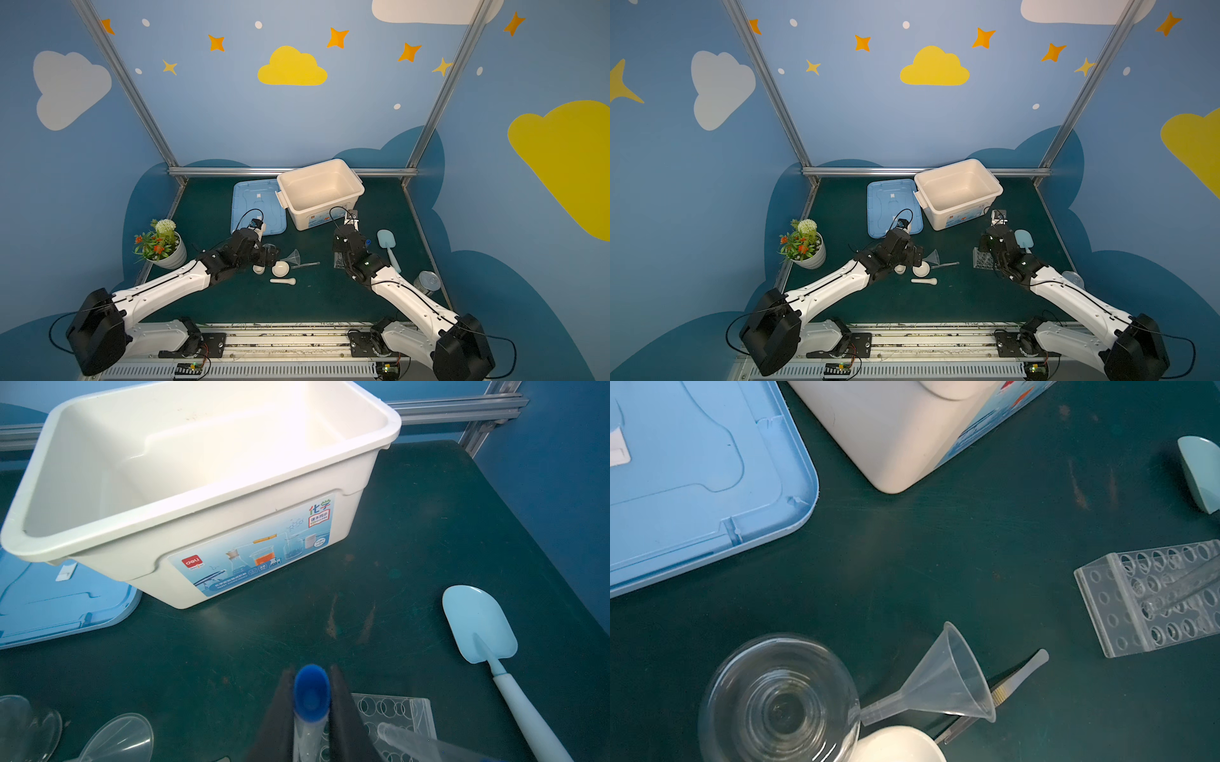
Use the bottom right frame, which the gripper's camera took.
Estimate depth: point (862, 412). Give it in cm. The depth is 21.7 cm.
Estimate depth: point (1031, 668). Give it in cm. The depth is 26.7 cm.
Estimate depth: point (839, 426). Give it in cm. The depth is 24.4 cm.
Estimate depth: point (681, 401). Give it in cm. The depth is 22.0 cm.
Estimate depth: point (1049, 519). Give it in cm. The depth is 32.9 cm.
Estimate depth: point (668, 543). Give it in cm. The depth is 18.7 cm.
